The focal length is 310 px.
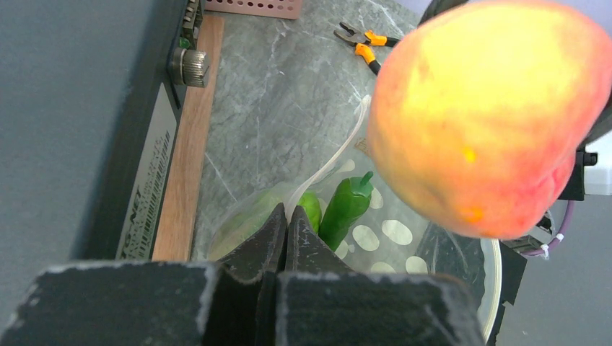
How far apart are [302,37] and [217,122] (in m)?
0.198

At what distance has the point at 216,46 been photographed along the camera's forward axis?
17.38 inches

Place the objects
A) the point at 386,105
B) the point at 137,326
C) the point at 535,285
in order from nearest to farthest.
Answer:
the point at 137,326
the point at 386,105
the point at 535,285

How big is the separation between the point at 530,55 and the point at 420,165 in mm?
39

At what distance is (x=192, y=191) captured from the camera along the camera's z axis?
0.357 m

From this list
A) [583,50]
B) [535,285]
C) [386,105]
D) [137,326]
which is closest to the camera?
[137,326]

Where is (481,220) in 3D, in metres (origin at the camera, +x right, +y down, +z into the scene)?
(0.053, 0.014, 0.093)

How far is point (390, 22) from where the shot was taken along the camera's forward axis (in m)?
0.527

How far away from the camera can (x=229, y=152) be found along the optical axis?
0.393 meters

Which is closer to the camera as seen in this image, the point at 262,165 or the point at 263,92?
the point at 262,165

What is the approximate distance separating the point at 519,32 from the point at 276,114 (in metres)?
0.361

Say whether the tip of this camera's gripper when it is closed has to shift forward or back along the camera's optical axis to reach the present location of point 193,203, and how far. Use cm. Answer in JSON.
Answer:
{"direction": "forward", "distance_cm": 20.3}

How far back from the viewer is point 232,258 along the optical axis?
0.271 ft

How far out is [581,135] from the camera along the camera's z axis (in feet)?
0.258

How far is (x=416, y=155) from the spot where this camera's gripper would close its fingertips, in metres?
0.071

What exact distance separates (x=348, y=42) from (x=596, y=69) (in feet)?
1.484

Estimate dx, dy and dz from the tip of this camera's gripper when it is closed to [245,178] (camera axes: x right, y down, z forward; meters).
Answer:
(-0.068, -0.013, 0.235)

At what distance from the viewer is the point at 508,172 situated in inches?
3.21

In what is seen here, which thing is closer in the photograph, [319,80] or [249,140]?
[249,140]

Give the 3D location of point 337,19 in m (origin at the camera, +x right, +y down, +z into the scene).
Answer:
(0.053, -0.256, 0.509)

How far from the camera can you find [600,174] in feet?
0.904

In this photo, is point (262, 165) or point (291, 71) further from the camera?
point (291, 71)

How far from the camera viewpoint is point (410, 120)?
0.094 metres

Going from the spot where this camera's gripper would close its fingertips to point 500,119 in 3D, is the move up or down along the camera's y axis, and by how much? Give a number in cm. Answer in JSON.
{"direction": "up", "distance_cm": 3.2}

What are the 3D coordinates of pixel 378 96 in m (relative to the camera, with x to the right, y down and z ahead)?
(0.025, -0.027, 0.106)

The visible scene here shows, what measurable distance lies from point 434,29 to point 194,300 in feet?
0.321

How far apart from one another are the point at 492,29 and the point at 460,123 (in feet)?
0.086
